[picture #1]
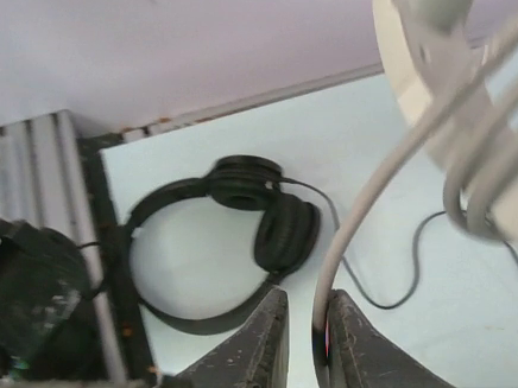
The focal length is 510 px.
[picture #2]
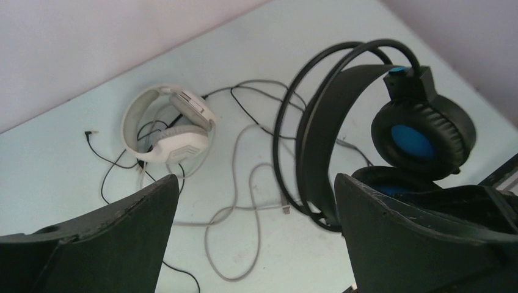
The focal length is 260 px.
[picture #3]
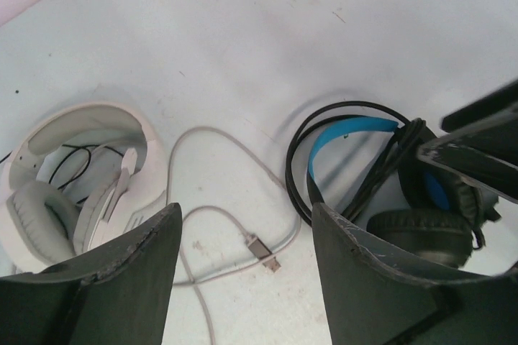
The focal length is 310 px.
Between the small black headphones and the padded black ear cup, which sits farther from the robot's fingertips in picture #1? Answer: The small black headphones
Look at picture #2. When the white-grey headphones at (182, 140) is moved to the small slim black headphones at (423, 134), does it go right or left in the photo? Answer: Right
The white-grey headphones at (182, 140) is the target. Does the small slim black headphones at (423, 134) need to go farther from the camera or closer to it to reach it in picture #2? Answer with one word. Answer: Farther
